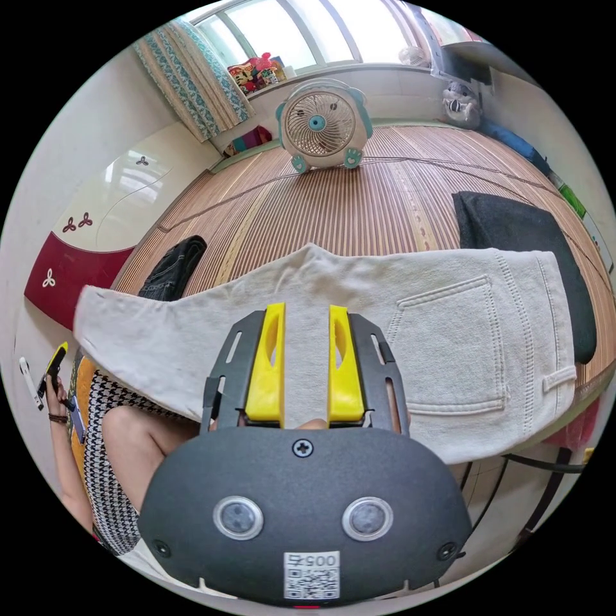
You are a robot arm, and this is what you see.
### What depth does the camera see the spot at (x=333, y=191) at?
The depth is 0.476 m.

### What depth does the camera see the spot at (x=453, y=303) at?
The depth is 0.198 m.

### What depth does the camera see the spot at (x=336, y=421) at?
The depth is 0.061 m.

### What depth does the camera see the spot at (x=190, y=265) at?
The depth is 0.505 m.

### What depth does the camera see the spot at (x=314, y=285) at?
The depth is 0.322 m.

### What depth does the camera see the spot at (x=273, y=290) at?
The depth is 0.353 m.

